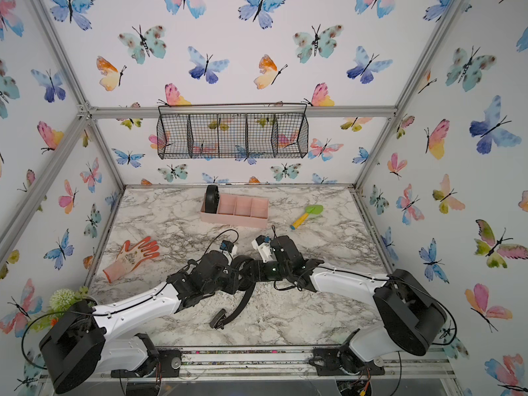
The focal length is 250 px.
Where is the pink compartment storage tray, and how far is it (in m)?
(237, 210), 1.144 m
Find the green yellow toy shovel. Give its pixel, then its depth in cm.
(313, 210), 111.7 cm
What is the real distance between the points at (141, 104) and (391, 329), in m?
1.03
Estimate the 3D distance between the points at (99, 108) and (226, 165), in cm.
57.5
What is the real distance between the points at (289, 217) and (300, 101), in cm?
47.7
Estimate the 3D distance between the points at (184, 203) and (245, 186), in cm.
31.6
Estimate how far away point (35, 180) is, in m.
0.70
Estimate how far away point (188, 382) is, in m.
0.74
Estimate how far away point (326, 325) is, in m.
0.83
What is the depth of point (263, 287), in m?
0.91
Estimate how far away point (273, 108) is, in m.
0.96
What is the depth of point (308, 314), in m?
0.85
